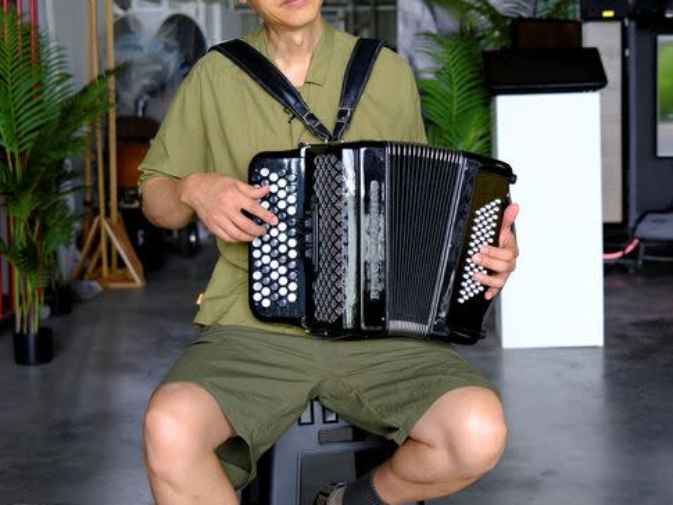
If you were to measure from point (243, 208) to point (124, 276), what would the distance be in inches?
177

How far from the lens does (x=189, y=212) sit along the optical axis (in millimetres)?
2315

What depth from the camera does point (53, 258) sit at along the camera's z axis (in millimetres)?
4990

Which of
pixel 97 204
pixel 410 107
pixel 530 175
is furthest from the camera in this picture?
pixel 97 204

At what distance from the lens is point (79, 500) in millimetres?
3104

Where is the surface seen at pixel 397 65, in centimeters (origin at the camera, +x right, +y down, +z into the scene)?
(12, -38, 242)

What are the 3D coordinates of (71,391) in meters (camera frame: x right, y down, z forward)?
(-0.91, 0.48, 4.21)

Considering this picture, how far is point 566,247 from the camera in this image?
454cm

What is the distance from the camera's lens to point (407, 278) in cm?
214

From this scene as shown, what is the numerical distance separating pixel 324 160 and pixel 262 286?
0.25m

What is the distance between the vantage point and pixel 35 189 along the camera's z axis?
4687 millimetres

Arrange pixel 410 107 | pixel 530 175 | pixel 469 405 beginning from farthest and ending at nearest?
pixel 530 175
pixel 410 107
pixel 469 405

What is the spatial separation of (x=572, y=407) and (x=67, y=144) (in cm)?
217

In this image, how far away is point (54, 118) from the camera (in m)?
4.69

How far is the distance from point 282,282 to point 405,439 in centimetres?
35

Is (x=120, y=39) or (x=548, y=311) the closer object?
(x=548, y=311)

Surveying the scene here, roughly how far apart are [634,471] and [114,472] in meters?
1.41

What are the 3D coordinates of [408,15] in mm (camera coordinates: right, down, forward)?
(449, -1473, 7411)

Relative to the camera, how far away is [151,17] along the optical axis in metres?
8.41

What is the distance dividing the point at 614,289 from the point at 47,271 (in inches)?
109

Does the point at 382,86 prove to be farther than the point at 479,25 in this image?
No

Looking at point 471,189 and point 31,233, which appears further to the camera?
point 31,233

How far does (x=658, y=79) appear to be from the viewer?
217 inches
